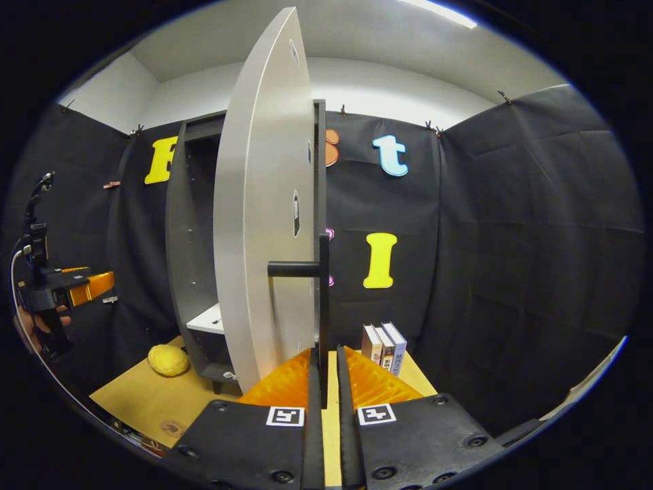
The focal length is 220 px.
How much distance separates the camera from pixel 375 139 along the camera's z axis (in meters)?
1.066

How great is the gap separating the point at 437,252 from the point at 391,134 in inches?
31.80

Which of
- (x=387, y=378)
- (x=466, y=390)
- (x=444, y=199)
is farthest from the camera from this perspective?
(x=444, y=199)

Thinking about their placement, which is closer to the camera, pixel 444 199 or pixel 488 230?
pixel 488 230

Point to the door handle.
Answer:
(323,286)

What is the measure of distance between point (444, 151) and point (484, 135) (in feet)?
1.216

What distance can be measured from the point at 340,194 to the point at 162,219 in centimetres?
80.2

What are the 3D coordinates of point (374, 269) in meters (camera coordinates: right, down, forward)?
(0.236, 0.138, 1.052)

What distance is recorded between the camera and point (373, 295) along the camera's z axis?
3.459 feet

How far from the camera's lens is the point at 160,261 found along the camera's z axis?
2.237 ft

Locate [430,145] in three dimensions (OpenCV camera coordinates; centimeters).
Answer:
(64.9, -70.4, 113.3)

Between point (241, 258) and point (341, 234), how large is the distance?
932 mm

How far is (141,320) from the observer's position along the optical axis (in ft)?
2.029

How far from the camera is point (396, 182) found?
3.526 feet

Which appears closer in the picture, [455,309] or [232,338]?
[232,338]

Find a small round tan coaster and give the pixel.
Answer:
(173, 427)

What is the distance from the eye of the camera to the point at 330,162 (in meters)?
1.004

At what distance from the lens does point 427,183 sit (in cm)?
110.7

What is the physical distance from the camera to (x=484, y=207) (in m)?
0.792
